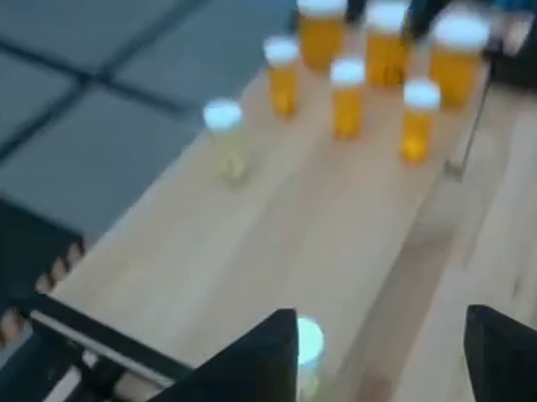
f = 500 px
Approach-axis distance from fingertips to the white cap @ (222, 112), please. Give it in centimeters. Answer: 26.3 centimeters
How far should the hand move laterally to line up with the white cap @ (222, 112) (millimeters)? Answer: Left 90 millimeters
